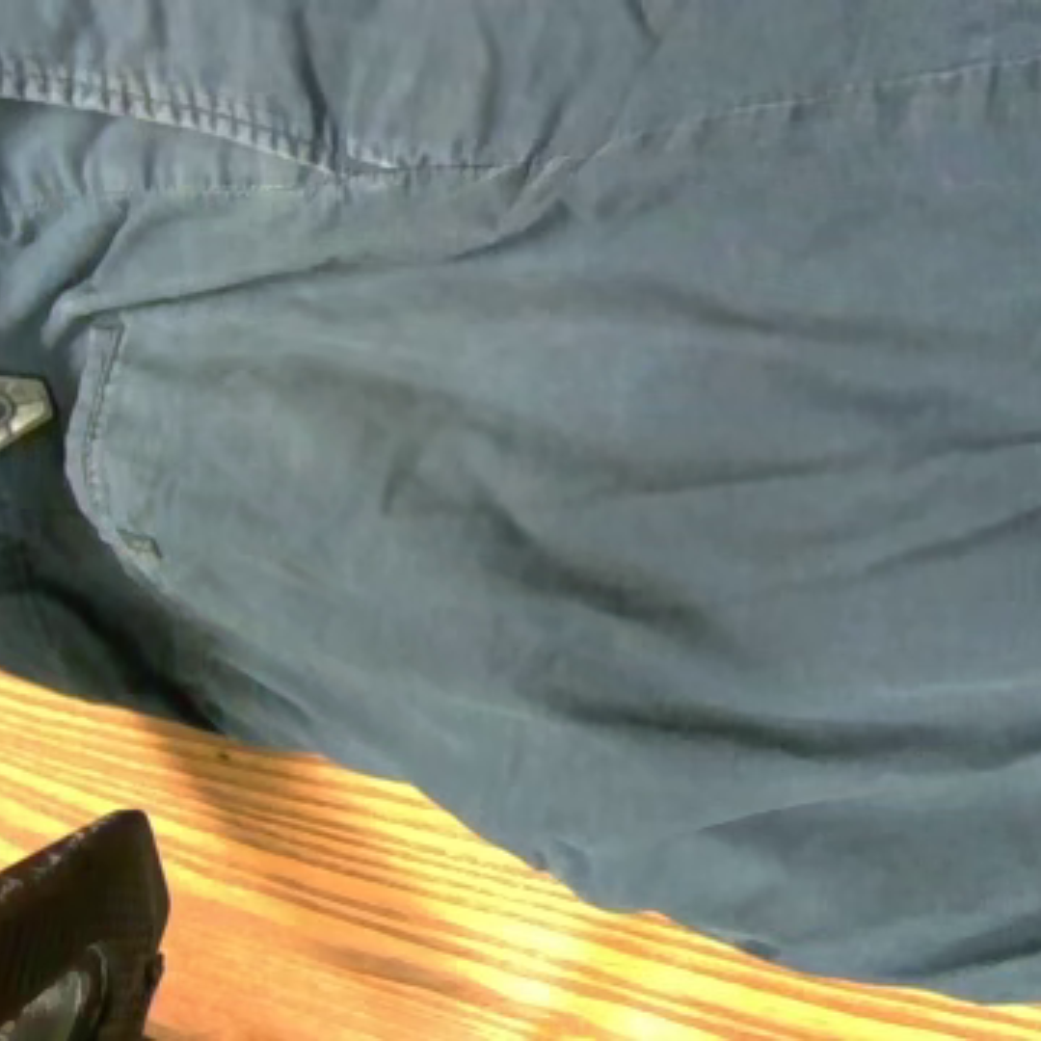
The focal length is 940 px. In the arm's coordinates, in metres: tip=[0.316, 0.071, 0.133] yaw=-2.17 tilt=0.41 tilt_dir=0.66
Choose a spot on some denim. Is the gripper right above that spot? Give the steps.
Denim: at (811, 438)
Going straight down, the gripper lands at: (867, 506)
Gap right in the image ≈ -0.015 m
Gap up in the image ≈ 0.014 m
Image right, in the arm's axes = (cos(yaw), sin(yaw)) = (cos(-2.17), sin(-2.17)) = (-0.564, -0.826)
Image up, in the arm's axes = (-sin(yaw), cos(yaw)) = (0.826, -0.564)
Move = gap right * image right + gap up * image up = -0.015 * (-0.564, -0.826) + 0.014 * (0.826, -0.564) = (0.020, 0.004) m
Goal = tip + move = (0.316, 0.071) + (0.020, 0.004) = (0.336, 0.075) m
Distance to move = sqrt(0.020^2 + 0.004^2) = 0.02040 m
Lined up (within 0.02 m)? 0.02040 >= 0.02, so no
